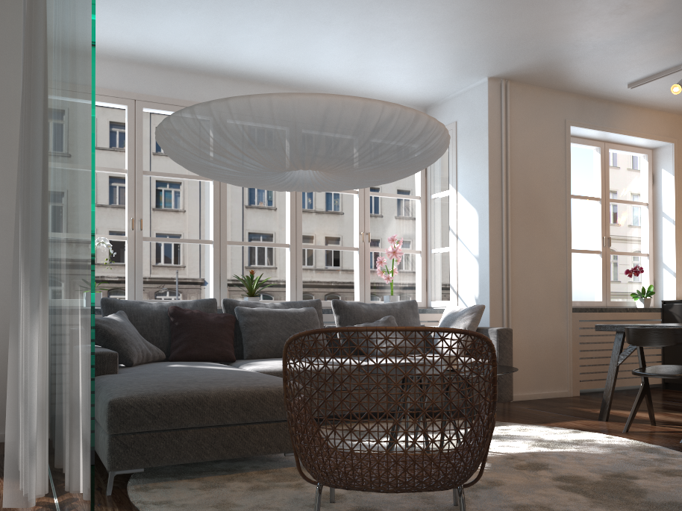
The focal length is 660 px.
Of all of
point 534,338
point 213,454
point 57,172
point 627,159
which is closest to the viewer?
point 57,172

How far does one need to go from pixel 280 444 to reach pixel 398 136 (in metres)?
1.52

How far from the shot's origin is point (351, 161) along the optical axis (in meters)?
3.07

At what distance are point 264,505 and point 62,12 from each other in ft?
6.59

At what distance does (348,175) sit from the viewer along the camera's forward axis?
10.9 feet

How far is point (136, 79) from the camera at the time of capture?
5400 mm

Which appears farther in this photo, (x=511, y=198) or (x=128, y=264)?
(x=511, y=198)

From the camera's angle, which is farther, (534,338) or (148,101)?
(534,338)

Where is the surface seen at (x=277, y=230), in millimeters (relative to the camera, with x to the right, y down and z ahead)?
(-5314, -2106, 56021)

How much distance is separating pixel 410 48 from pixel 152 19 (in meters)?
1.89

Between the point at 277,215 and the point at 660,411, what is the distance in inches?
2045

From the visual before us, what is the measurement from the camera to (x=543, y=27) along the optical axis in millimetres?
4798

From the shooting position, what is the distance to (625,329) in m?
4.12

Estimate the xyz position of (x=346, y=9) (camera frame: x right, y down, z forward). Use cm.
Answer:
(4, -163, 453)

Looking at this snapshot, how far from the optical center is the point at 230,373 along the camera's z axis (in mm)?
3529

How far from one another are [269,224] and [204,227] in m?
6.34

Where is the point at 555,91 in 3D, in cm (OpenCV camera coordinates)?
(195, -149, 611)

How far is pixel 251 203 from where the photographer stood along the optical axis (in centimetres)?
5633

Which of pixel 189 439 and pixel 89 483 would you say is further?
pixel 189 439

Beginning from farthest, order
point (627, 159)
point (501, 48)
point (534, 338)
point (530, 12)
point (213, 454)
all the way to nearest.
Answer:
point (627, 159)
point (534, 338)
point (501, 48)
point (530, 12)
point (213, 454)

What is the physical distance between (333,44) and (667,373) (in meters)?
3.28

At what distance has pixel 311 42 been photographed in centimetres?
505

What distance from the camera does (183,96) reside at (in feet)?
18.2
